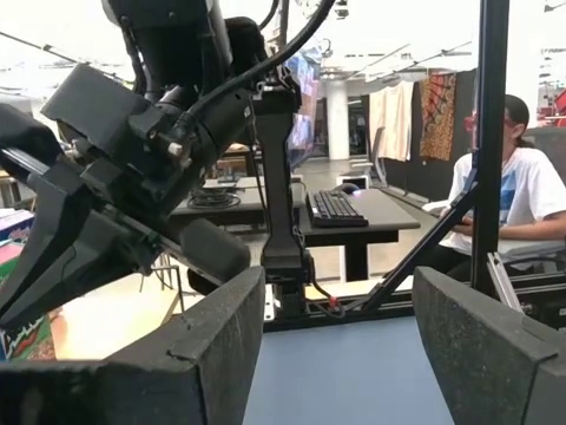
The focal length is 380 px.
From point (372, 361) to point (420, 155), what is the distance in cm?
382.4

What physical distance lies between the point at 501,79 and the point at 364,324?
1.564 feet

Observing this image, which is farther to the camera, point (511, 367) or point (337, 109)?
point (337, 109)

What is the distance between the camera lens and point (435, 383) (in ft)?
1.668

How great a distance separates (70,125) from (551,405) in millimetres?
202

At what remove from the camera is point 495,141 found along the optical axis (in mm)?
633

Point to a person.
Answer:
[504,202]

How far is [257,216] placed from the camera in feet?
3.559

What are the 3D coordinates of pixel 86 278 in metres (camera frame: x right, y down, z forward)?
(-0.111, 0.037, 0.221)

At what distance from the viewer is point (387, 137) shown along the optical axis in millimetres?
4285

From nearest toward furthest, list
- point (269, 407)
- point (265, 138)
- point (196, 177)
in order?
point (196, 177)
point (269, 407)
point (265, 138)

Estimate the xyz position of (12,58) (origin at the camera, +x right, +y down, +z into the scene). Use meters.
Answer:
(-2.990, -1.704, 4.385)

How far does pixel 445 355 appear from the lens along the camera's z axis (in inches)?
3.33

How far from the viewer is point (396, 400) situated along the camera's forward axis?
19.01 inches

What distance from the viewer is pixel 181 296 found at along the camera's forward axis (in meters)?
0.505

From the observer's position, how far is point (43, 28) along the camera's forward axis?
4.304 m

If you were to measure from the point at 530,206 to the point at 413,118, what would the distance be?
10.146ft

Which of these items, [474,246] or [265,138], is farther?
[474,246]
